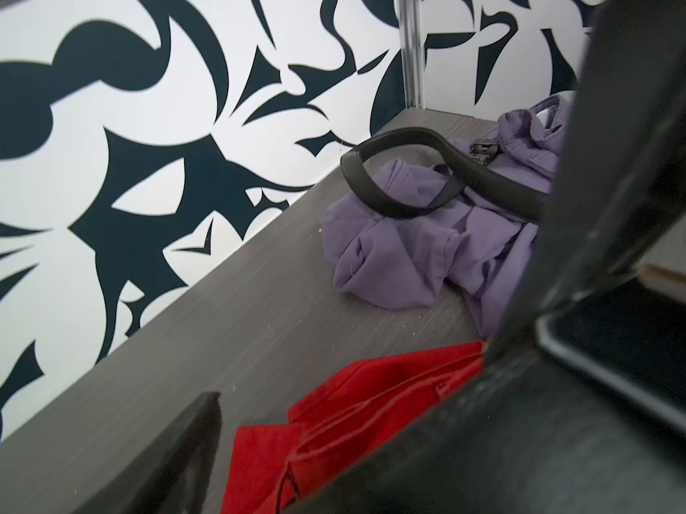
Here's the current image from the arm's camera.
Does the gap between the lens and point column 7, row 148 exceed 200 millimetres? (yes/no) Yes
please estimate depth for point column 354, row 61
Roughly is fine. 580 millimetres
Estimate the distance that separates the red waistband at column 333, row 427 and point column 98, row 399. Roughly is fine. 491 millimetres
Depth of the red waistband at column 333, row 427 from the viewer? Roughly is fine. 78 millimetres
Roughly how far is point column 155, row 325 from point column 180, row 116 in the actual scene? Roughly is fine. 312 millimetres
